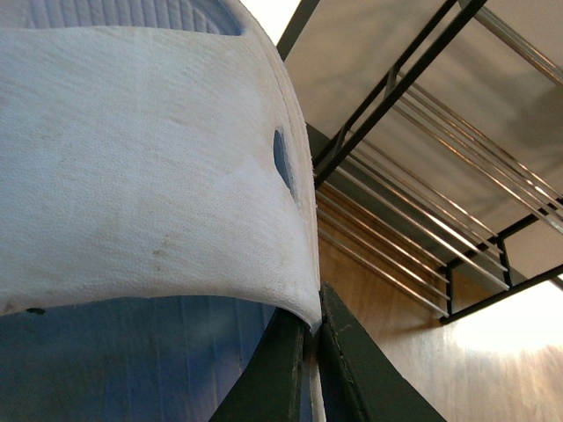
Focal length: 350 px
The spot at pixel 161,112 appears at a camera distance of 68 mm.
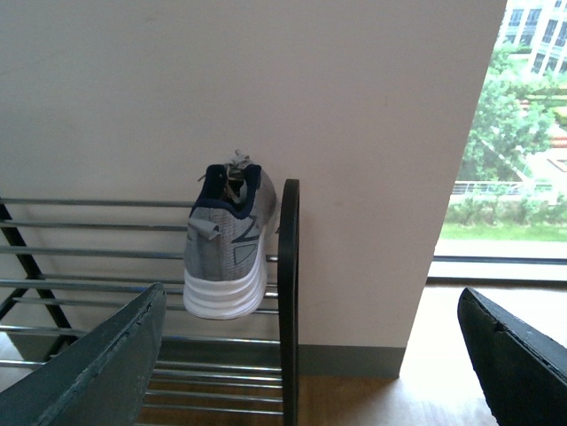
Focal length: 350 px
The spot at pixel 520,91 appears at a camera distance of 843 mm.
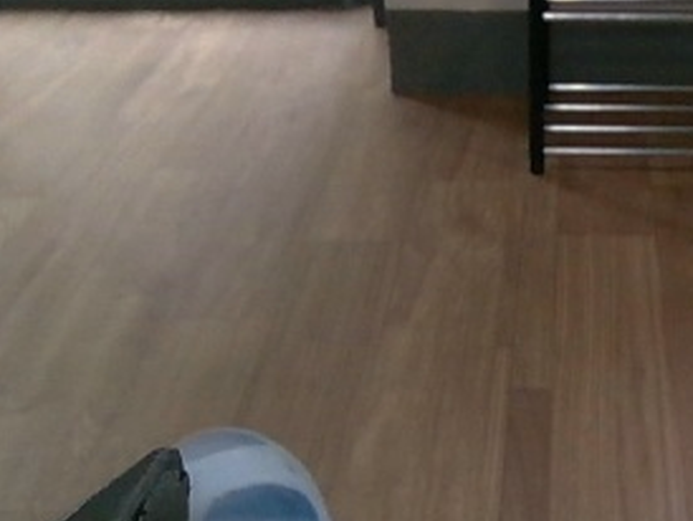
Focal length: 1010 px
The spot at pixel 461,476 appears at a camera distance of 805 mm.
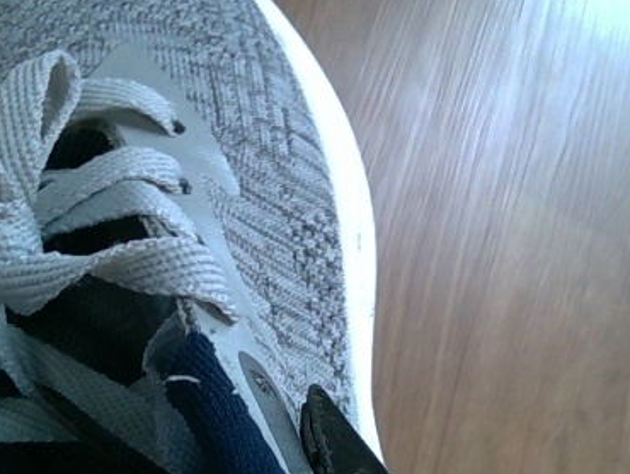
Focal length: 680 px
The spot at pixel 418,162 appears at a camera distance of 382 mm.
